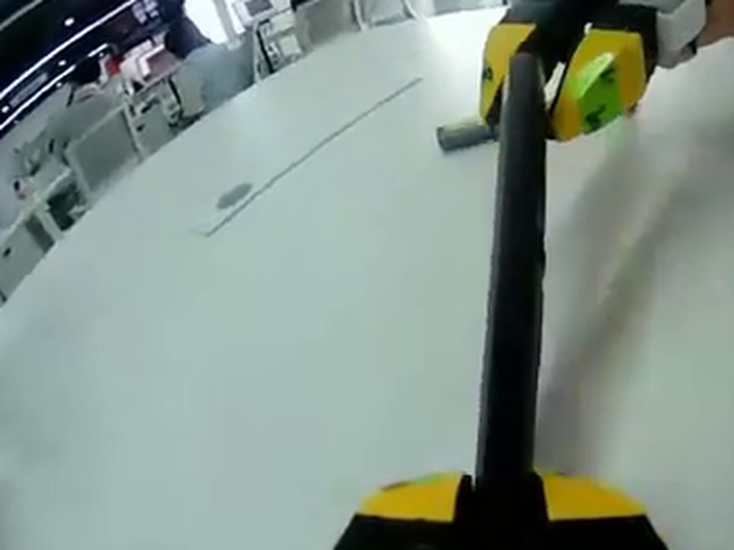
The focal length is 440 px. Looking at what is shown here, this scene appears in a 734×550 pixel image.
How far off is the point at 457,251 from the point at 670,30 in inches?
5.59

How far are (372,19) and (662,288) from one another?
3061mm

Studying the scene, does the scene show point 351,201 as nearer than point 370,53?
Yes

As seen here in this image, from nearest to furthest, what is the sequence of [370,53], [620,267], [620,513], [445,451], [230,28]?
[620,513] < [445,451] < [620,267] < [370,53] < [230,28]

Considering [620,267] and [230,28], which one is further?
[230,28]

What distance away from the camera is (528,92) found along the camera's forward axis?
125mm

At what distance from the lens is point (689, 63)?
0.975 feet

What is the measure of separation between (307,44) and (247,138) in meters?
2.295

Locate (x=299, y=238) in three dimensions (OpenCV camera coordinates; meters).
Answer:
(-0.045, -0.023, 0.285)

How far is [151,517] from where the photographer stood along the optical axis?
0.543 ft

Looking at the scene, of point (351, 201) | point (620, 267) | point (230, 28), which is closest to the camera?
point (620, 267)

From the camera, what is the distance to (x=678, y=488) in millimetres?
93

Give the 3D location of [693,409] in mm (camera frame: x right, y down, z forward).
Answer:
(102, 45, 107)

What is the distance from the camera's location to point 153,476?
7.24 inches

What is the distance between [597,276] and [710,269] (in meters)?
0.050

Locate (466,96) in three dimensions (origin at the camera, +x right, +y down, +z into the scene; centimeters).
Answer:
(8.4, -16.5, 37.5)

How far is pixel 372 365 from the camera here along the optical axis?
0.181 m

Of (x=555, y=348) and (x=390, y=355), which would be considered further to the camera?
(x=390, y=355)

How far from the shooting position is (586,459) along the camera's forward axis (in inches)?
4.50

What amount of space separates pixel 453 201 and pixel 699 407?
175 millimetres

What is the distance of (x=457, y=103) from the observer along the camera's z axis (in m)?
0.369

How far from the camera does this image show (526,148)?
11.8 cm

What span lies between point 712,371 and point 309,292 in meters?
0.193
